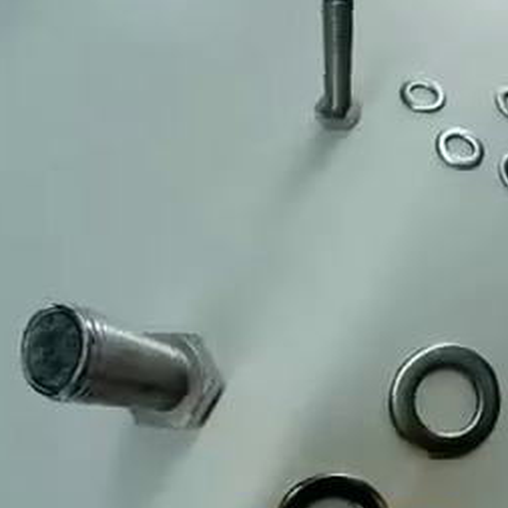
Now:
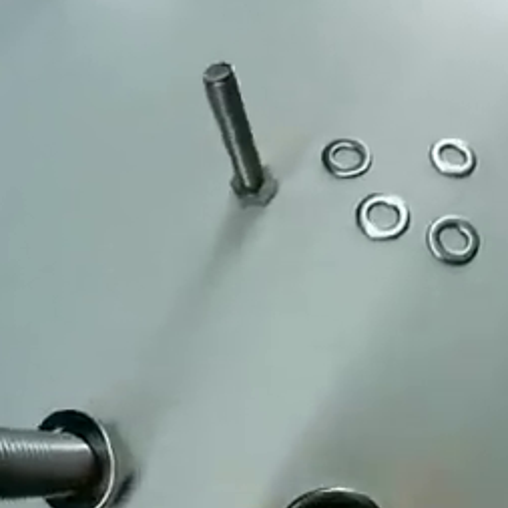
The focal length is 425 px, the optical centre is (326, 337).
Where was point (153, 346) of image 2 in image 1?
[240, 257]
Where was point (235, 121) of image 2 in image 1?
[341, 43]
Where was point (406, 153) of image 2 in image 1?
[475, 95]
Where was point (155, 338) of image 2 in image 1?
[242, 249]
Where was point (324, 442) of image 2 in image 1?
[416, 349]
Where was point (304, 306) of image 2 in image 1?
[392, 221]
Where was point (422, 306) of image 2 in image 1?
[499, 228]
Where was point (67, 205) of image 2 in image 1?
[136, 128]
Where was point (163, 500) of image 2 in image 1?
[250, 413]
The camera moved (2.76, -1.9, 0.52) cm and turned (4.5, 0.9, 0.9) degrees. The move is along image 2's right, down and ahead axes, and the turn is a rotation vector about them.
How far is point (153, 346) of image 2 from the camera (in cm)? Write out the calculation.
Match in image 1: (240, 257)
Lens distortion: too large to triangulate
Estimated depth ≈ 13.8 cm
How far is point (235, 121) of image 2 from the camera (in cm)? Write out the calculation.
Match in image 1: (341, 43)
Lens distortion: too large to triangulate
Estimated depth ≈ 11.1 cm
